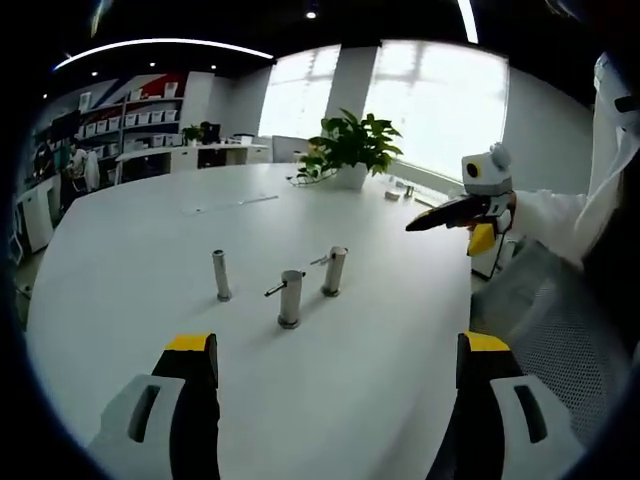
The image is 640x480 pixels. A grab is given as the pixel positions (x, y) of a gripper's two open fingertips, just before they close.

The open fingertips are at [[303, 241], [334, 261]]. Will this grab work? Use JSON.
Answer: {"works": false, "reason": "misses"}

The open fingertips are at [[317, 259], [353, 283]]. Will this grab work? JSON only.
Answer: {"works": true}

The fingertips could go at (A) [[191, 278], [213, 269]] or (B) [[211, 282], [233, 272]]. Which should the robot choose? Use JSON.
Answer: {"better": "B", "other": "finger_hits_object"}

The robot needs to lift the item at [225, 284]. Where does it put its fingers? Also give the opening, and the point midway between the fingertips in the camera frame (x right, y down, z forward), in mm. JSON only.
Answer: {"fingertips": [[206, 277], [235, 273]], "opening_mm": 36, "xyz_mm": [-130, 36, 216]}

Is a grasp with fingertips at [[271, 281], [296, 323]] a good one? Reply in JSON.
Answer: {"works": true}

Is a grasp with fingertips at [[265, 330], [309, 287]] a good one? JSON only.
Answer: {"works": true}

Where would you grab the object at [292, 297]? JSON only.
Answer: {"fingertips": [[260, 290], [316, 316]]}

